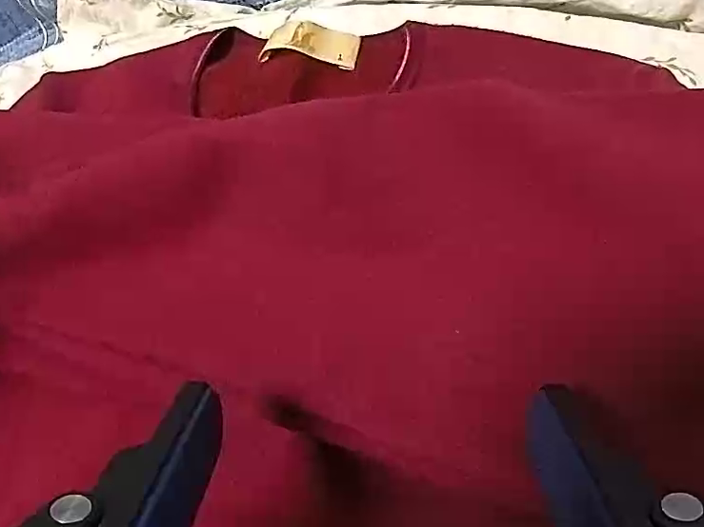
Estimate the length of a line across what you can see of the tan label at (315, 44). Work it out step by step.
Physical span ≈ 4.3 cm
Edge pixels: (268, 38), (359, 50)
Span in the image = √((359 - 268)² + (50 - 38)²) = 92 px
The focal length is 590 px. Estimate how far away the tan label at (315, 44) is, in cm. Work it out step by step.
Distance from the camera = focal length · physical span / span in the image = 590 · 4.3 / 92 = 27.6 cm
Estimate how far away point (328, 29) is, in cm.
25.9
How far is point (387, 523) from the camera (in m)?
0.12
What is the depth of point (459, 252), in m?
0.15
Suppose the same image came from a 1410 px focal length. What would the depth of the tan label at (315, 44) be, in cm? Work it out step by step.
Distance from the camera = focal length · physical span / span in the image = 1410 · 4.3 / 92 = 65.9 cm
